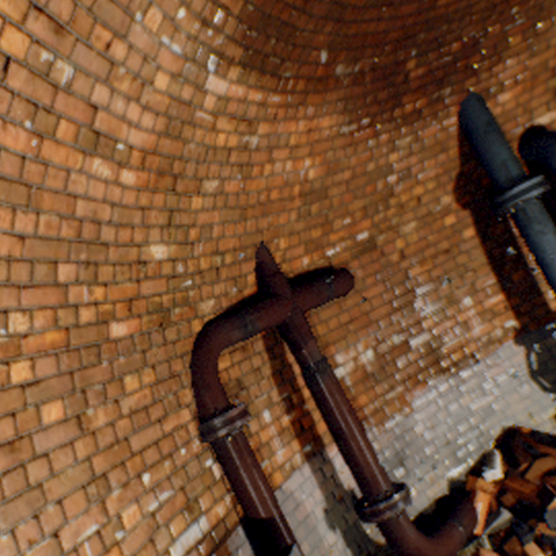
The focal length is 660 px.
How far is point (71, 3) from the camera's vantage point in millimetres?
2226

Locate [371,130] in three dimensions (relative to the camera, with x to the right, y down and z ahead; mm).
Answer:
(694, -1129, 5266)

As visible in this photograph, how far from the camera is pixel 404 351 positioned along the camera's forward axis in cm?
576

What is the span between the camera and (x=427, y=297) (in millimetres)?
5998

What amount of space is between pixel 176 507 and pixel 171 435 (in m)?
0.38

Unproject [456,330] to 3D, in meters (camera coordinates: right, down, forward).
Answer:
(1.54, 0.48, 6.04)

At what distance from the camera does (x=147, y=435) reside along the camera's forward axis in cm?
324

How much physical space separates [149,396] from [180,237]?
0.94m

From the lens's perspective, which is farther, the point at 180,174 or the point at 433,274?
the point at 433,274

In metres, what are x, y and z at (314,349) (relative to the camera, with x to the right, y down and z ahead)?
(0.23, 0.50, 4.58)

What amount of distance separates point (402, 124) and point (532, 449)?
285cm

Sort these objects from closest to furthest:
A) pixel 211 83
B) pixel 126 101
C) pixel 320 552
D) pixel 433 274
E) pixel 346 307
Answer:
1. pixel 126 101
2. pixel 211 83
3. pixel 320 552
4. pixel 346 307
5. pixel 433 274

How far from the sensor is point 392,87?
514cm

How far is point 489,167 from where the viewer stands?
5689 mm

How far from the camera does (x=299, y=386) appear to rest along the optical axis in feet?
16.0

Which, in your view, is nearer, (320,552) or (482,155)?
(320,552)

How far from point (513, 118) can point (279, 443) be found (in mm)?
3560

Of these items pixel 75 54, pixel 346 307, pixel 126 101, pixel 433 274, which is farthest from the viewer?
pixel 433 274

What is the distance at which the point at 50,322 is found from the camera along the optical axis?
2.57 metres

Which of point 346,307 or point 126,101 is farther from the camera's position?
point 346,307

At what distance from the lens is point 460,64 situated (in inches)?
214

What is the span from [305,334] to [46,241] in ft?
7.86

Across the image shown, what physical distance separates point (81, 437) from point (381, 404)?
3.25m
